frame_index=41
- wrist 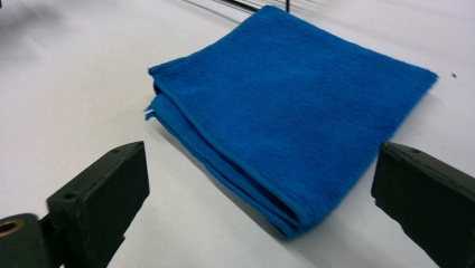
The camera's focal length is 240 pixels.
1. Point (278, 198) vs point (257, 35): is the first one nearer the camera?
yes
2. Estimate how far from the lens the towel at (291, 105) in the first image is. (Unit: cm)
17.1 centimeters
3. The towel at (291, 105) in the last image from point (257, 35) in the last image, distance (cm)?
8.5 centimeters
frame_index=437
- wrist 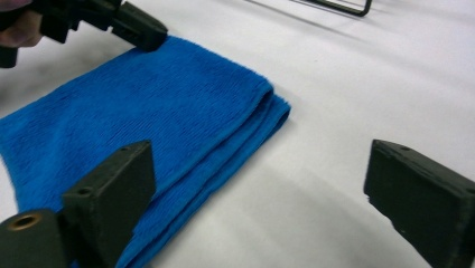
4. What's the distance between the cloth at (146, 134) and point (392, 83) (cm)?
16.3 centimeters
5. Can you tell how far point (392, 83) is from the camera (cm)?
15.8 centimeters
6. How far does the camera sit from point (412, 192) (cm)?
7.1 centimeters
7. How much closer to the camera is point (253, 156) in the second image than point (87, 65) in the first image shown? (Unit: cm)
11.0 centimeters
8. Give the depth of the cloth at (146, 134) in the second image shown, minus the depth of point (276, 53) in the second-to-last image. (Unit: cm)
-5.1 centimeters
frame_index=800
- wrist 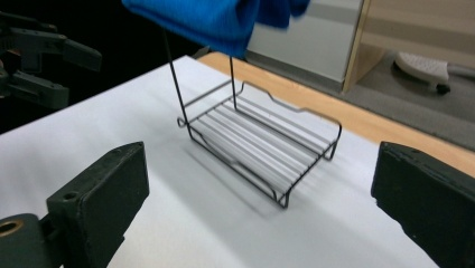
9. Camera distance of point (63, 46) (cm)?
27.8 centimeters
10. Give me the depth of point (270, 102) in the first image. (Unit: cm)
17.5 centimeters
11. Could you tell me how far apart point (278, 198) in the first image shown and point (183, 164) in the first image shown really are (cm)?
7.5 centimeters
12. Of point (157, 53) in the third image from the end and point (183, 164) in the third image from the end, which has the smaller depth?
point (183, 164) in the third image from the end
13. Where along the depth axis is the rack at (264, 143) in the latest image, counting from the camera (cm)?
38.9 centimeters
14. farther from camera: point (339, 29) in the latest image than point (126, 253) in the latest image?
yes
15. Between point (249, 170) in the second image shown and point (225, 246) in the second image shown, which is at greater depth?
point (249, 170) in the second image shown
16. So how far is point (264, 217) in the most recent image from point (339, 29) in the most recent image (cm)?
134.0 centimeters
